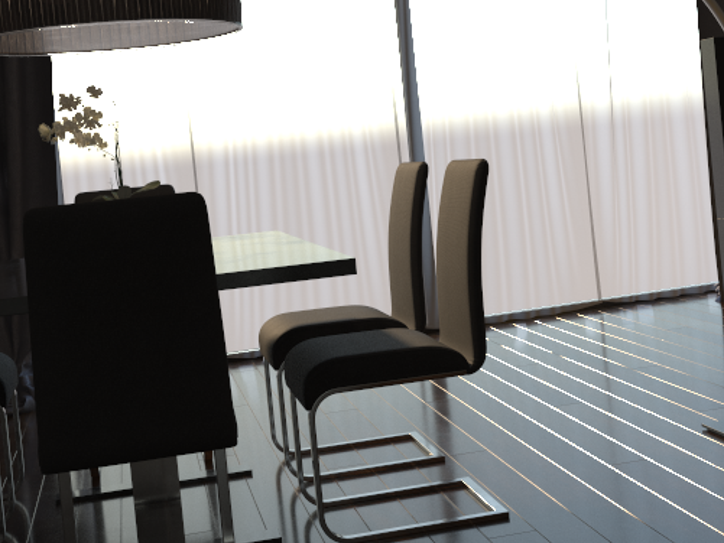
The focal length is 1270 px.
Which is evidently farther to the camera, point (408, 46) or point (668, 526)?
point (408, 46)

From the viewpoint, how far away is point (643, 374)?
5.18 meters

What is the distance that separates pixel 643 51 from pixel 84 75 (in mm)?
3098

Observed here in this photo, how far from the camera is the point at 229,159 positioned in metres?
6.50

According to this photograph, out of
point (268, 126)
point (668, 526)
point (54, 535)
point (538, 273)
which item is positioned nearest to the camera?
point (668, 526)

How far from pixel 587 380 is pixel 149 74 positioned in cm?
274

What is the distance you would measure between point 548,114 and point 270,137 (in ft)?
5.17

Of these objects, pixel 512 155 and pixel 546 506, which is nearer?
pixel 546 506

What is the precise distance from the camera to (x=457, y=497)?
371 cm

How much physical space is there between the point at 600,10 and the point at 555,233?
4.21 ft

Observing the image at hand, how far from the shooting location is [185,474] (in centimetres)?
429

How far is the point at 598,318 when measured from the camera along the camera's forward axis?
6.84 m

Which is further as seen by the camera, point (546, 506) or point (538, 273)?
point (538, 273)

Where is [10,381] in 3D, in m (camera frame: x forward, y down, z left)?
(4.04, 0.34, 1.08)

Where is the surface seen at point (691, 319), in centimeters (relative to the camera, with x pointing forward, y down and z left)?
(646, 25, -168)

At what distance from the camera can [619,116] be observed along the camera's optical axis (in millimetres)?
7149

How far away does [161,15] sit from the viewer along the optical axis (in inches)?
133

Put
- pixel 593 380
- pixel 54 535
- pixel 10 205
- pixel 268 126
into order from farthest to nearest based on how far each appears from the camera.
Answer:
1. pixel 268 126
2. pixel 10 205
3. pixel 593 380
4. pixel 54 535

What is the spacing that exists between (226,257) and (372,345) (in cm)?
47

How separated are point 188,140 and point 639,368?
2.58 metres

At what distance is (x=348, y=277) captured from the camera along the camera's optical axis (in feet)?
22.2

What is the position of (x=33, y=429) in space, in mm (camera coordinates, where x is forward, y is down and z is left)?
(5429, 647, 1354)

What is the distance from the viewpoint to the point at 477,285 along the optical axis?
3.40 m
